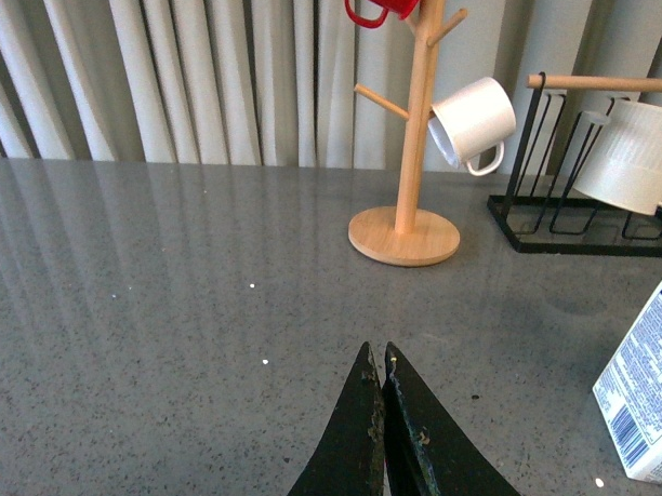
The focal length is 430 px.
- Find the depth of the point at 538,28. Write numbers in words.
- sixty centimetres
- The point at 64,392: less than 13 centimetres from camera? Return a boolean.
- false
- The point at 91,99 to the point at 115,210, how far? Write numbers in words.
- twenty-two centimetres
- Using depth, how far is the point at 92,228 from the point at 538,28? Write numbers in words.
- sixty-four centimetres
